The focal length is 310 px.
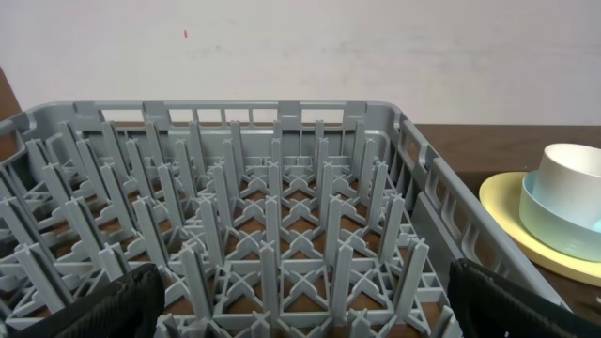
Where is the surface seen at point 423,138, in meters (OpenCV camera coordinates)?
(0.130, -0.034, 0.330)

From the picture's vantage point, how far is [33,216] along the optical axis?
1.121ft

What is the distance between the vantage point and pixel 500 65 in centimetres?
55.9

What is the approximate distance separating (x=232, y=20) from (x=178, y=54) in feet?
0.383

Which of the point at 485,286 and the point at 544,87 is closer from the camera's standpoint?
the point at 485,286

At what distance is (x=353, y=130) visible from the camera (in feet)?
1.469

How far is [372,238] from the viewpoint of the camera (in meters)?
0.331

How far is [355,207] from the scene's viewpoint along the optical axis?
37.8 cm

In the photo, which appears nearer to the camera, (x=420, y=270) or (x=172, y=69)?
(x=420, y=270)

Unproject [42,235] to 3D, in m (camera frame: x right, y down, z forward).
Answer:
(-0.267, 0.068, 0.310)

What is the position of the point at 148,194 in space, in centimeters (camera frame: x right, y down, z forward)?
(-18.6, 3.1, 36.8)

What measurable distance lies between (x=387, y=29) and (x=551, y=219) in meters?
0.385

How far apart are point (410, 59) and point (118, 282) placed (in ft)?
1.909

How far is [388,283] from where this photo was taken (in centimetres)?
27.5

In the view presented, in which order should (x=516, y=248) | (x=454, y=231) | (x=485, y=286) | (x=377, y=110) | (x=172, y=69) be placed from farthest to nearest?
1. (x=172, y=69)
2. (x=377, y=110)
3. (x=454, y=231)
4. (x=516, y=248)
5. (x=485, y=286)

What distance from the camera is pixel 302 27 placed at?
52.7 centimetres

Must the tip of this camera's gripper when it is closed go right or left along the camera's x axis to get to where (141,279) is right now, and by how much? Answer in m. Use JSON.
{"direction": "left", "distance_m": 0.045}

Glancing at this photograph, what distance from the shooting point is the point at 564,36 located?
535mm

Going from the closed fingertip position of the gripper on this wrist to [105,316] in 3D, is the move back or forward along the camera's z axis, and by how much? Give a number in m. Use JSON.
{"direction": "back", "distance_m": 0.023}

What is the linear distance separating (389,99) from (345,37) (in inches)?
5.76

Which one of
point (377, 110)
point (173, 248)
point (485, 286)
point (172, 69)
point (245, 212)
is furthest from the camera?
point (172, 69)

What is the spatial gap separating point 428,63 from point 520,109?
22.0 cm

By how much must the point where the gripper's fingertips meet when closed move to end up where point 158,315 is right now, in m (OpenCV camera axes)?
(-0.046, 0.014, 0.002)

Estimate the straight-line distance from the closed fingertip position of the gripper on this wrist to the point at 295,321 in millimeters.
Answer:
172

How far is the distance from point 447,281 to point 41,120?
1.714 feet

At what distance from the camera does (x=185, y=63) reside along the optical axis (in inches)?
21.79
